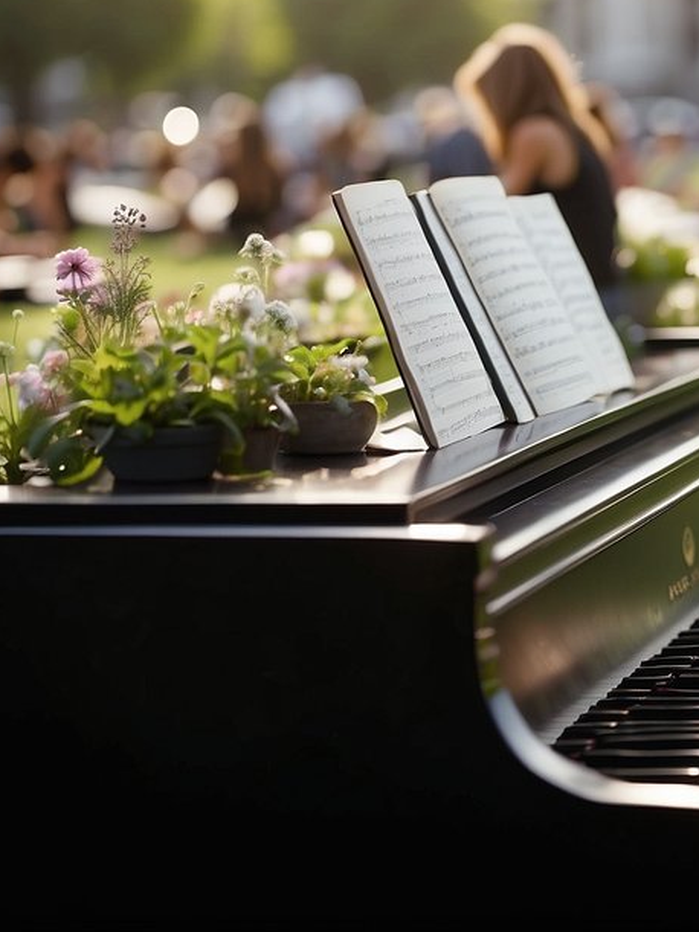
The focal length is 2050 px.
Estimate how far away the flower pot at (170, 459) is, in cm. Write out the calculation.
Opposite edges: (102, 461), (222, 452)
True size: about 15.6 cm
Size in the image = sqrt((222 - 102)^2 + (461 - 452)^2) = 120 px
Distance from the camera = focal length * true size / size in the image = 2050 * 15.6 / 120 = 266.5 cm
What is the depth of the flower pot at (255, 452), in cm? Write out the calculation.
Opposite edges: (223, 458), (279, 458)
True size: about 7.4 cm
Size in the image = 279 - 223 = 56 px
Distance from the camera = focal length * true size / size in the image = 2050 * 7.4 / 56 = 270.9 cm
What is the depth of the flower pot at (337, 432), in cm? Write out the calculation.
Opposite edges: (287, 433), (374, 433)
True size: about 12.8 cm
Size in the image = 374 - 287 = 87 px
Distance from the camera = focal length * true size / size in the image = 2050 * 12.8 / 87 = 301.6 cm
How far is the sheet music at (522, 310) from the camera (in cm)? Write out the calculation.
Opposite edges: (460, 178), (573, 406)
True size: about 42.6 cm
Size in the image = sqrt((573 - 460)^2 + (406 - 178)^2) = 254 px
Distance from the camera = focal length * true size / size in the image = 2050 * 42.6 / 254 = 343.8 cm
